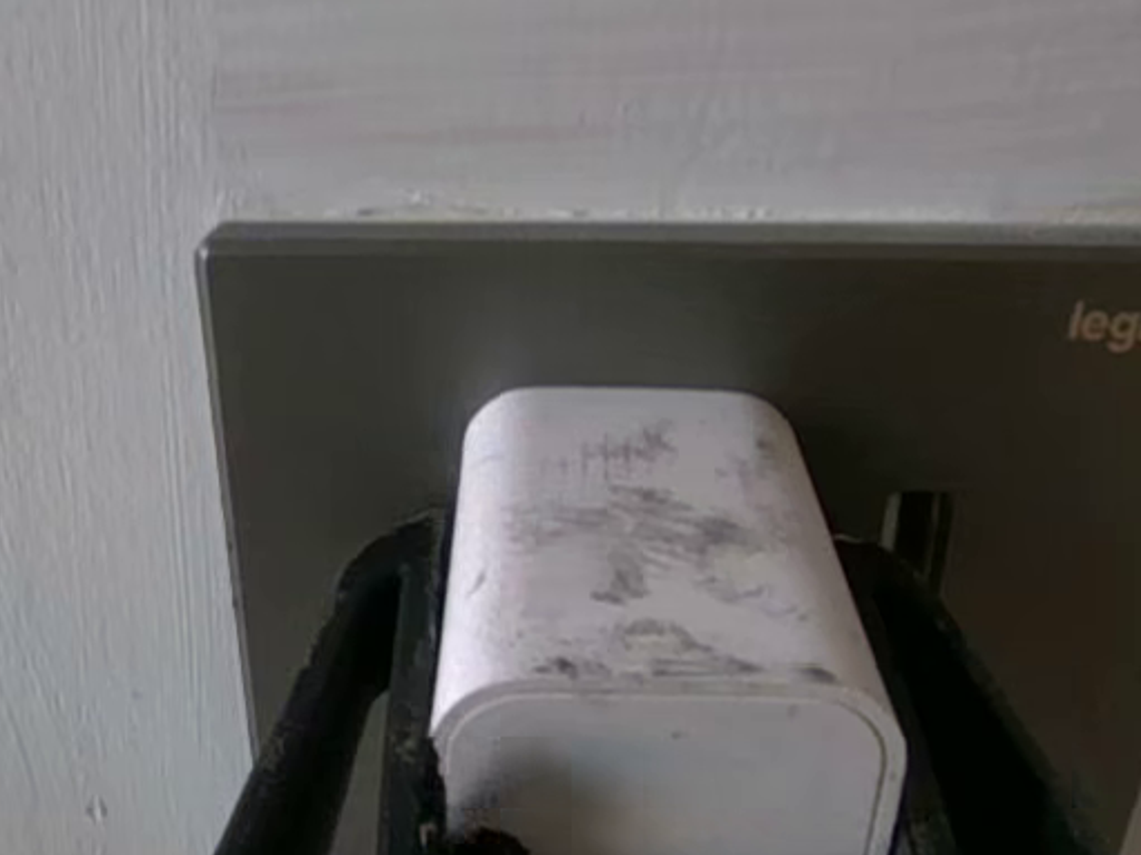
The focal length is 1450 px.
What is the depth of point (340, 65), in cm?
11.5
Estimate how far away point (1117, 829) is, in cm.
14.5
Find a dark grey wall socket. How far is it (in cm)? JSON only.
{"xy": [1081, 458], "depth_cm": 12.3}
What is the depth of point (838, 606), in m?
0.10
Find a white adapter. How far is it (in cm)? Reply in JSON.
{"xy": [644, 791], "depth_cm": 9.2}
